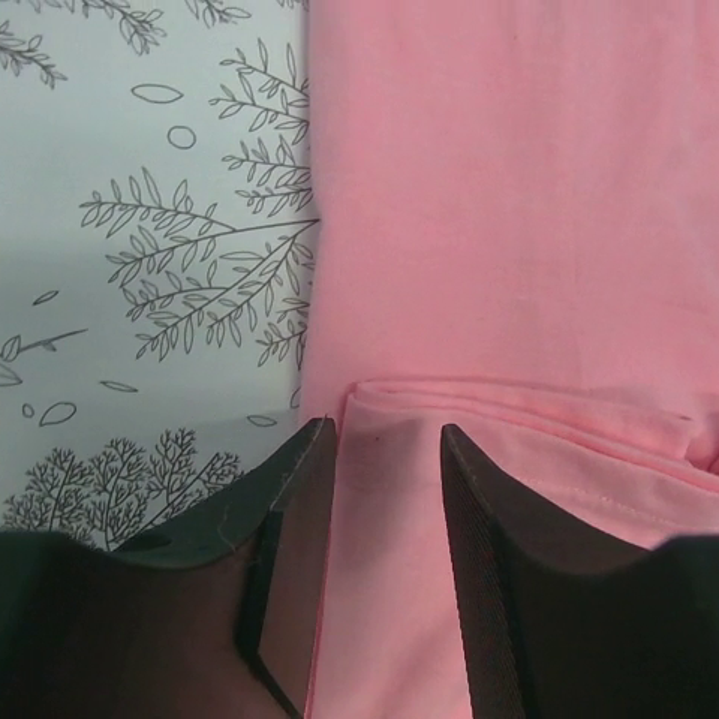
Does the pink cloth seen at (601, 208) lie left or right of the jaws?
Right

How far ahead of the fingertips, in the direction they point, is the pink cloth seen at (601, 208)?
74 mm

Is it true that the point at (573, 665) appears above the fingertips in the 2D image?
No

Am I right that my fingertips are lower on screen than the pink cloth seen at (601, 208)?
Yes

